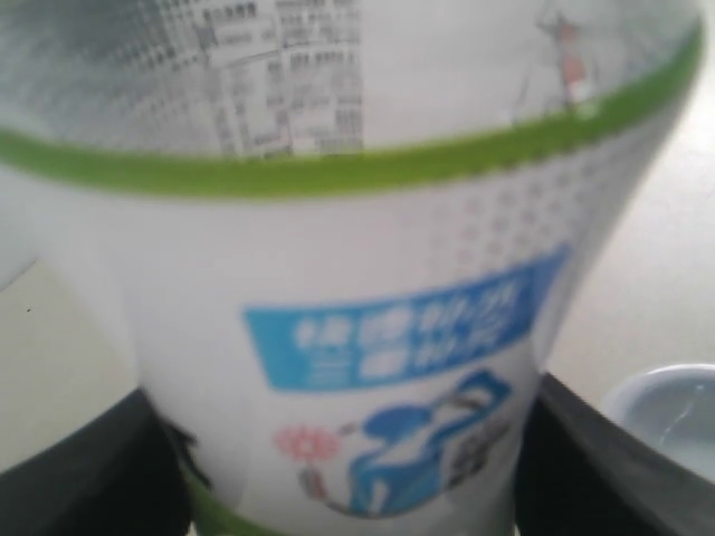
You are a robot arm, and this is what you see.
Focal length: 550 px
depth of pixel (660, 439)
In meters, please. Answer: Roughly 0.150 meters
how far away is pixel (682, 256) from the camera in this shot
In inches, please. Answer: Roughly 7.9 inches
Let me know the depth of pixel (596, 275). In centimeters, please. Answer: Roughly 20.2 centimeters
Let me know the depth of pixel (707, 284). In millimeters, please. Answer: Roughly 189 millimeters
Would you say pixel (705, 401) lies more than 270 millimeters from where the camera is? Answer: No
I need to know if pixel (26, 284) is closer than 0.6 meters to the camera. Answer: Yes
